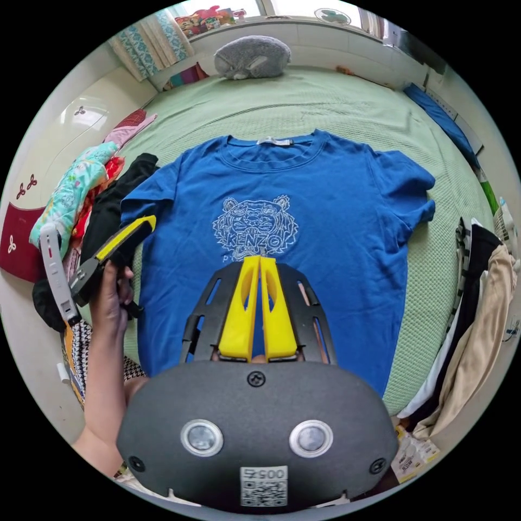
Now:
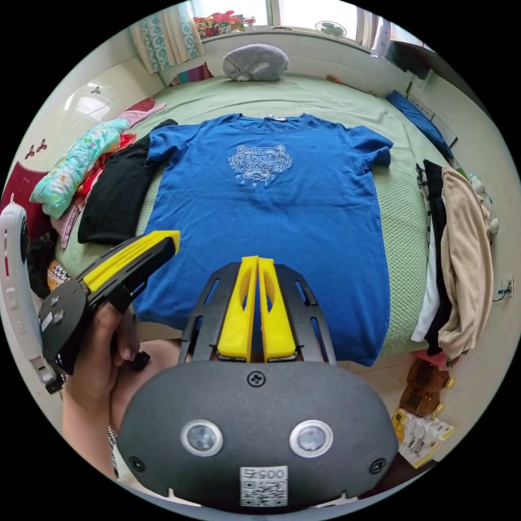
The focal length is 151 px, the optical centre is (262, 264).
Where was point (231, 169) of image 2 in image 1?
[216, 244]
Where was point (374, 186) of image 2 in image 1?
[406, 271]
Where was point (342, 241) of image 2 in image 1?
[346, 357]
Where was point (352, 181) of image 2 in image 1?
[379, 266]
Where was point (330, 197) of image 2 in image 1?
[344, 297]
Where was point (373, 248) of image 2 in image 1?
[379, 361]
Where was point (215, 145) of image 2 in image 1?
[197, 196]
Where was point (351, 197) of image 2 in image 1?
[373, 295]
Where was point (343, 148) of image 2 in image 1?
[372, 198]
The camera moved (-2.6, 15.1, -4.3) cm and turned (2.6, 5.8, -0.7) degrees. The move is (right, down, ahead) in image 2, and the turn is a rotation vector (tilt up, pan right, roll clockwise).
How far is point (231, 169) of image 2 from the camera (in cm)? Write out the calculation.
In image 1: (216, 244)
Lens distortion: too large to triangulate
Depth ≈ 23.8 cm
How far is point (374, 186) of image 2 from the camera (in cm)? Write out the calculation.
In image 1: (406, 271)
Lens distortion: too large to triangulate
Depth ≈ 19.8 cm
